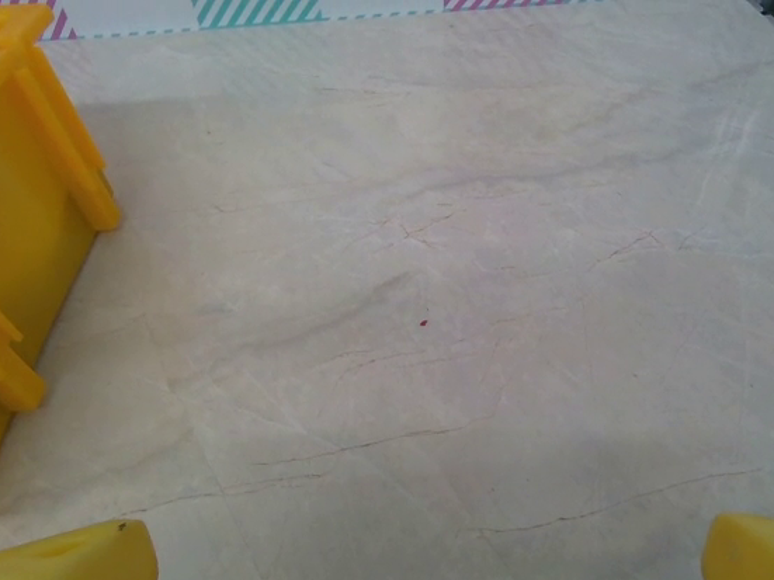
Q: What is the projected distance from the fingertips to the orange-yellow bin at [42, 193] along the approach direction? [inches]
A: 5.2
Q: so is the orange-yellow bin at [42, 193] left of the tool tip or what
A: Yes
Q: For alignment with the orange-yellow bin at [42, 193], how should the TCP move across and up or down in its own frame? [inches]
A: left 5.4 and up 1.3
